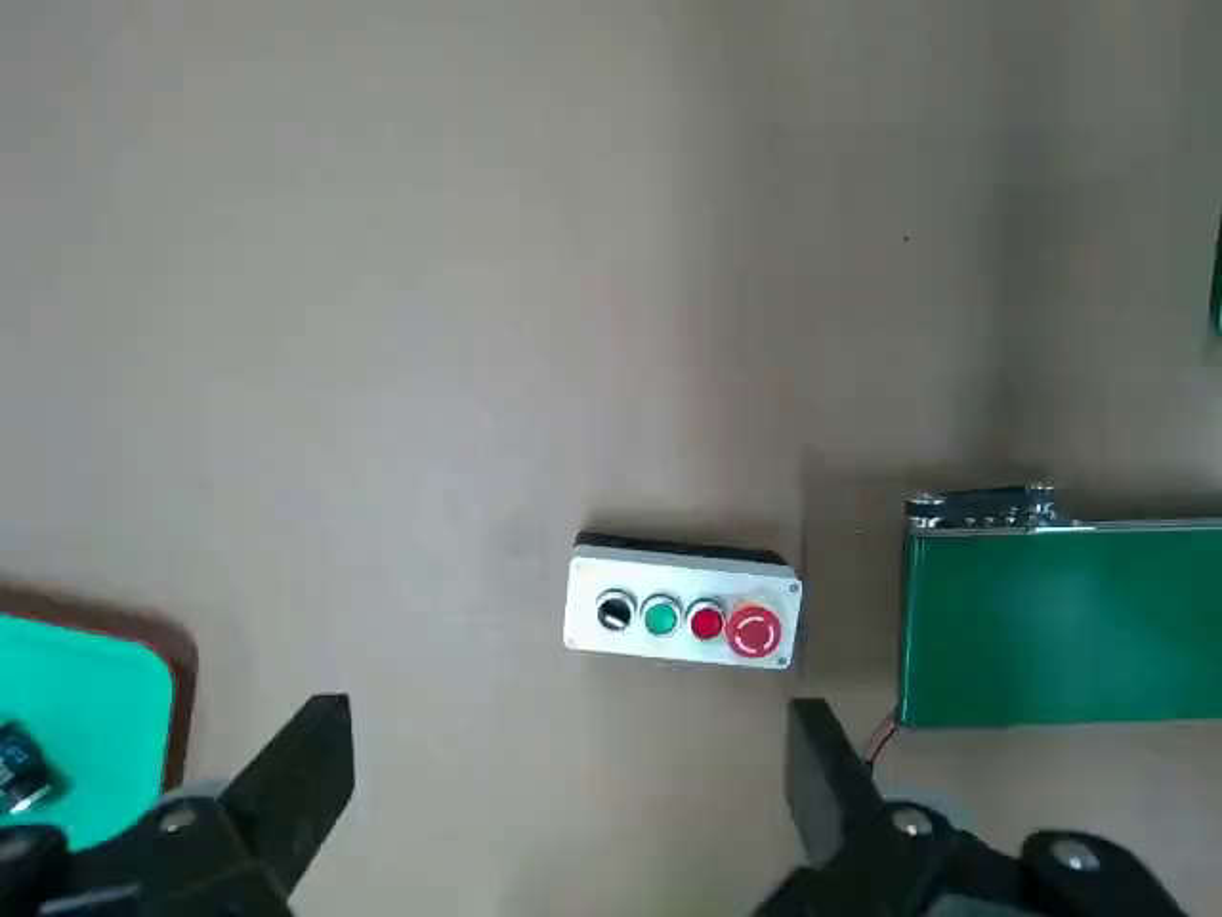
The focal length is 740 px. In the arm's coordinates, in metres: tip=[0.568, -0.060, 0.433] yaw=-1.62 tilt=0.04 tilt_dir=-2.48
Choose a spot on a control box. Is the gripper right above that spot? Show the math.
Control box: at (659, 600)
Going straight down, the gripper lands at: (598, 447)
Error right in the image ≈ 0.043 m
Error up in the image ≈ -0.103 m
Image right, in the arm's axes = (cos(yaw), sin(yaw)) = (cos(-1.62), sin(-1.62)) = (-0.049, -0.999)
Image up, in the arm's axes = (-sin(yaw), cos(yaw)) = (0.999, -0.049)
Move = error right × image right + error up × image up = 0.043 × (-0.049, -0.999) + (-0.103) × (0.999, -0.049) = (-0.105, -0.038) m
Target = tip + move = (0.568, -0.060) + (-0.105, -0.038) = (0.463, -0.098) m
Distance to move = √((-0.105)² + (-0.038)²) = 0.112 m
Lined up (within 0.02 m)? 0.112 ≥ 0.02, so no
